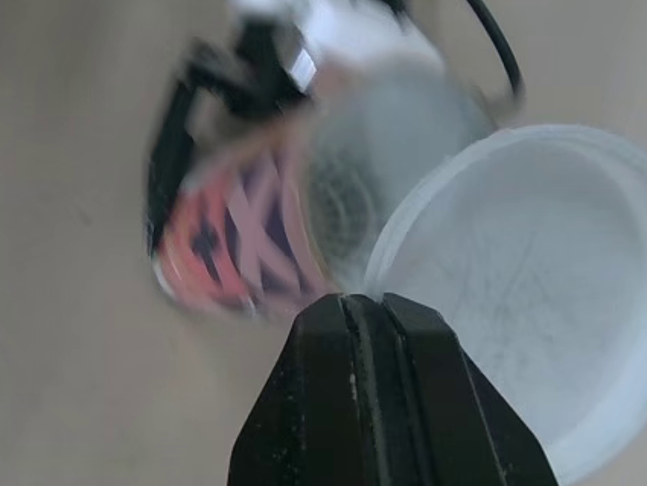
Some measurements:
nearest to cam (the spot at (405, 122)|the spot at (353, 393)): The spot at (353, 393)
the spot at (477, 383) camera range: 2.8 inches
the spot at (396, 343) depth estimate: 3.0 inches
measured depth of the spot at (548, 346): 5.1 inches
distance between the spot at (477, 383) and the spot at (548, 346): 2.7 inches
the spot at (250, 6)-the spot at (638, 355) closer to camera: The spot at (638, 355)
